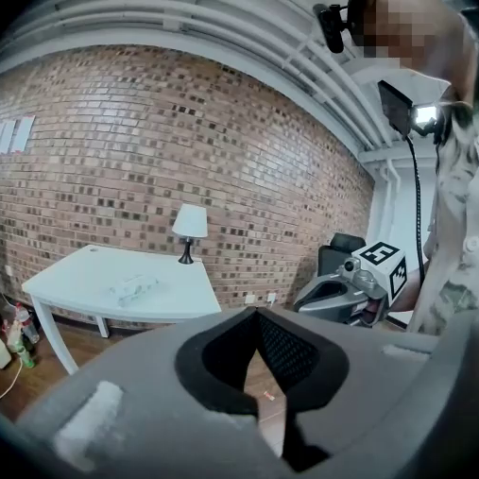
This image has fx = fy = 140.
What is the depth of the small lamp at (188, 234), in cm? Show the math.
Actual size ≈ 16.7 cm
Opposite edges: (178, 234), (207, 234)
Size in the image = 207 - 178 = 29 px
Depth = focal length · actual size / size in the image = 140 · 16.7 / 29 = 80.6 cm
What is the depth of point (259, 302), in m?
1.340
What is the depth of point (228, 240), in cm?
106.4
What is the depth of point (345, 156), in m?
1.542
